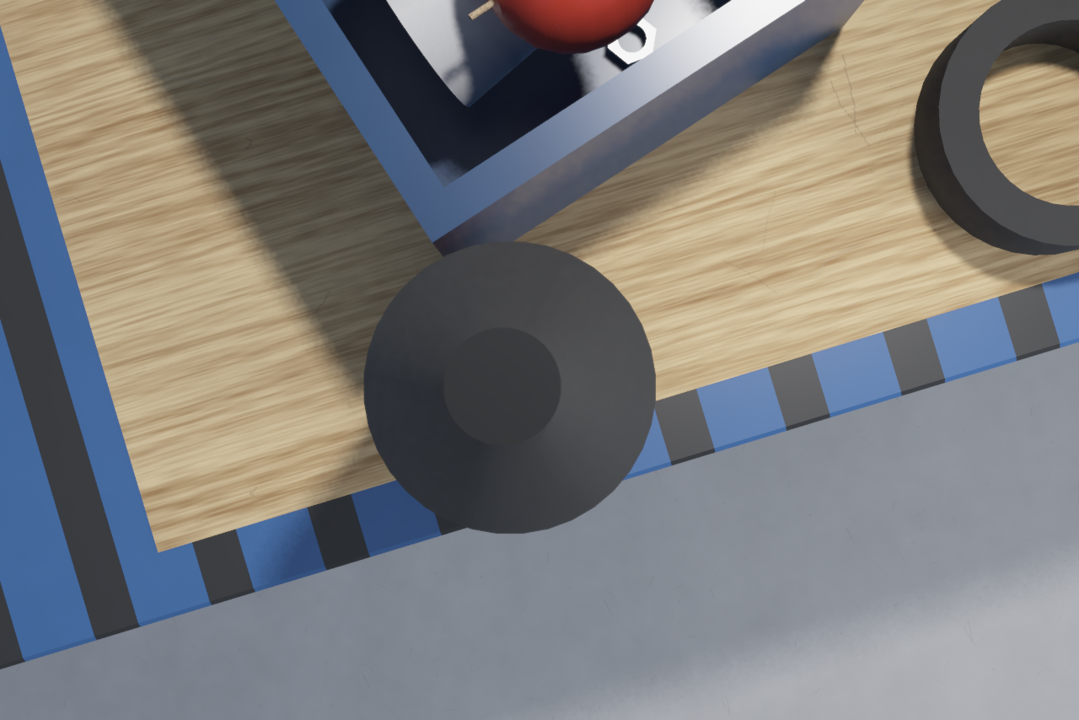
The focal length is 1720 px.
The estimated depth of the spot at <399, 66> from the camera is 74.9 cm.
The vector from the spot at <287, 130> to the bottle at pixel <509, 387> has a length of 34.7 cm.
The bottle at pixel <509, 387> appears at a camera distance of 43.8 cm.
